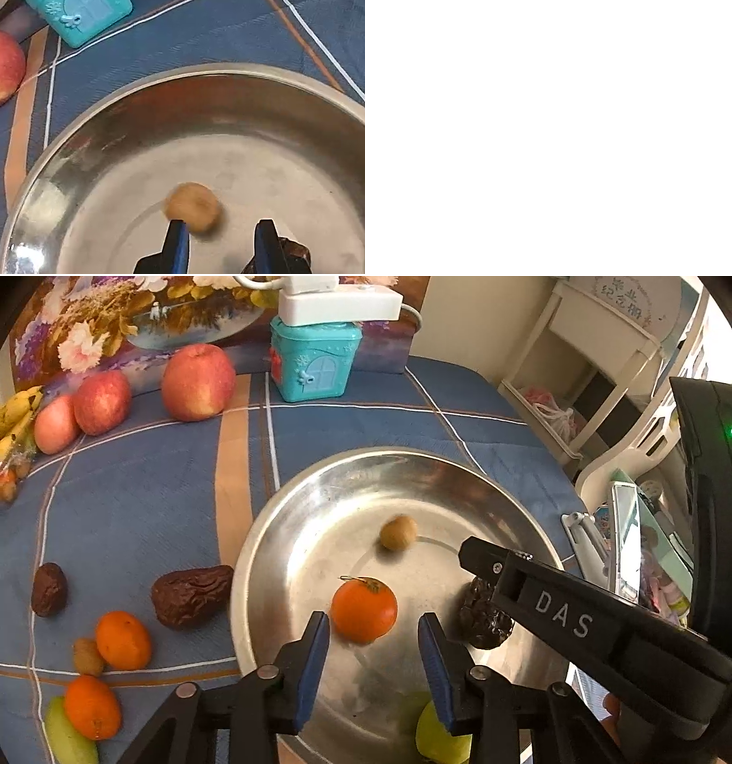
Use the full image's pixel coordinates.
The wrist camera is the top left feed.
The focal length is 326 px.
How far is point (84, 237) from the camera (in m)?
0.180
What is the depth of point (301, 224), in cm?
15.2
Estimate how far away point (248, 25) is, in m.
0.220
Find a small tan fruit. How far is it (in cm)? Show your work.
Pixel: (194, 201)
Opposite edges: (170, 193), (220, 221)
Apparent span = sqrt((220 - 170)^2 + (221 - 193)^2) = 57 px
Actual span: about 3.0 cm
Depth = focal length * actual span / apparent span = 326 * 3.0 / 57 = 17.2 cm
